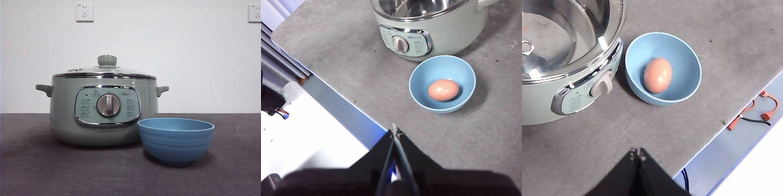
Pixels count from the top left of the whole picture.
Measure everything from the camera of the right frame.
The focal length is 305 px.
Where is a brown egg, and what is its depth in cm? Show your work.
Pixel: (658, 75)
Endpoints: (658, 58), (658, 93)
Apparent span = 93 - 58 = 35 px
Actual span ≈ 5.5 cm
Depth = focal length * actual span / apparent span = 305 * 5.5 / 35 = 47.9 cm
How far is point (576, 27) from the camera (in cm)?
46.8
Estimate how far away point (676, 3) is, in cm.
58.6
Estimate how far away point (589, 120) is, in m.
0.44
